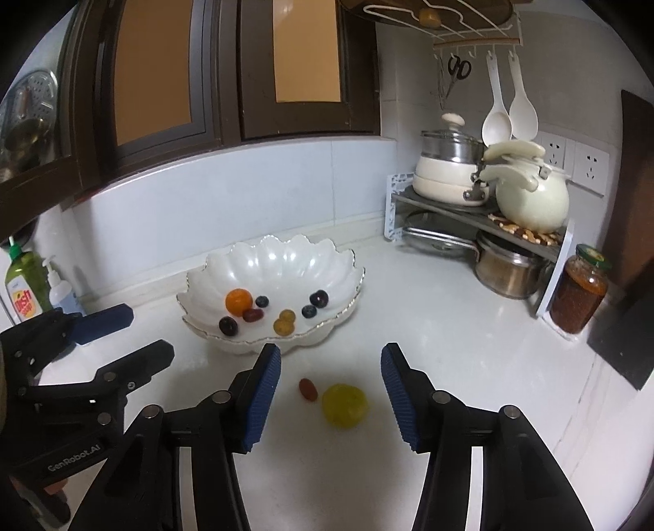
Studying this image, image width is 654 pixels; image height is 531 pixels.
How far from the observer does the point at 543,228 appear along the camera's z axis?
1.044ft

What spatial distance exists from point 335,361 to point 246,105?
20.16 inches

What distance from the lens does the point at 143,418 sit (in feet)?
0.186

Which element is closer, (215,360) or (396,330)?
(215,360)

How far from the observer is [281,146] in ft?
1.427

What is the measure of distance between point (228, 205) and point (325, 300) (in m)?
0.268

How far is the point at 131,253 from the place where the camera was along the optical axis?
1.254ft

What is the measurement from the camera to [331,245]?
44.8 cm

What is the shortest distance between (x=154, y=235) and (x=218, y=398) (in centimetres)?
45.8

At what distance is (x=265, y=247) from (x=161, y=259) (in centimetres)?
21.9

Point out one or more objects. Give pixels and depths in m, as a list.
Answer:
- white scalloped bowl (286, 262): 0.474 m
- metal rack (482, 223): 0.379 m
- small red fruit (307, 389): 0.266 m
- yellow-green fruit (344, 405): 0.218 m
- orange fruit (238, 301): 0.366 m

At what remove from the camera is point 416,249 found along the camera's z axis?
574mm

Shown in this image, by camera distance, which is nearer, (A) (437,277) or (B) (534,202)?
(B) (534,202)

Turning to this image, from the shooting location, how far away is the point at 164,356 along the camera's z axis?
120 mm

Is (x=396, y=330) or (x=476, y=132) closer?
(x=396, y=330)

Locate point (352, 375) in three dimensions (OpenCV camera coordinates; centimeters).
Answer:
(2.6, 11.5, 29.3)

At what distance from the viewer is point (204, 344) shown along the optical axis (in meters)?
0.337

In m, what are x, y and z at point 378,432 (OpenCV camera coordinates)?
(0.050, 0.158, 0.225)
